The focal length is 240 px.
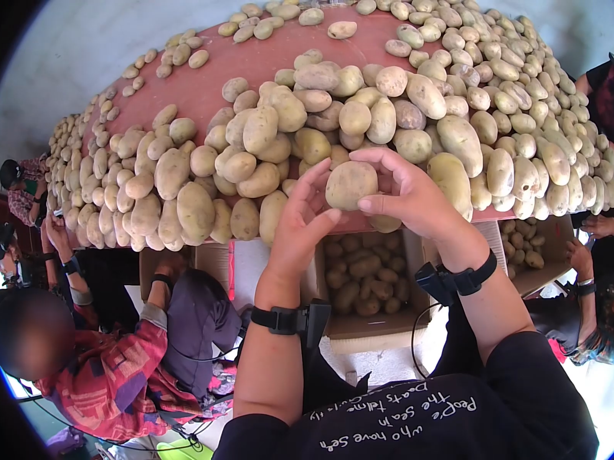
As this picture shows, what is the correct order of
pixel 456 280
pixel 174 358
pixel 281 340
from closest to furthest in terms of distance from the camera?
pixel 456 280 → pixel 281 340 → pixel 174 358

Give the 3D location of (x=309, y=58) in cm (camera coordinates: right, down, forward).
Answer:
(-0.5, -37.6, 42.0)

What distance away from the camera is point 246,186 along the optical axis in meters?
0.375

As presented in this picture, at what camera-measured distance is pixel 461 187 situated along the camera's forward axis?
0.271 m

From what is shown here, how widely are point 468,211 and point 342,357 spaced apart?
66.6 centimetres

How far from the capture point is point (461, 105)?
307 mm

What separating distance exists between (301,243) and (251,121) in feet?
0.615

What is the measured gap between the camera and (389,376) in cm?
71.5

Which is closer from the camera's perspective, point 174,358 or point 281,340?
point 281,340

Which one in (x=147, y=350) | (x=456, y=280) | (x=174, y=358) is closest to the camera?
(x=456, y=280)

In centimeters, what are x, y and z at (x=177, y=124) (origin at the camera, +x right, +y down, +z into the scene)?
(-29.3, -22.7, 42.6)

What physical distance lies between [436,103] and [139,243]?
644 mm

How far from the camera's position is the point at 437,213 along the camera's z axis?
0.224 metres

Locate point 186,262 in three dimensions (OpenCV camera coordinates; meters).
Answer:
(-0.354, 0.095, 0.621)

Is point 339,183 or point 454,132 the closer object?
point 339,183

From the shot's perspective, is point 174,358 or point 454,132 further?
point 174,358

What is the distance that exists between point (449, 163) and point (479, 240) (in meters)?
0.126

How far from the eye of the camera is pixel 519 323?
0.653 feet

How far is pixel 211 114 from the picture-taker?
1.607 feet

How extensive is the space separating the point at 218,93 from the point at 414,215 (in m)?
0.540

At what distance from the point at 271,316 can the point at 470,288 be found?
0.833 feet

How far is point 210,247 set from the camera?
65.7cm

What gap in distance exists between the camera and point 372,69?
0.317m
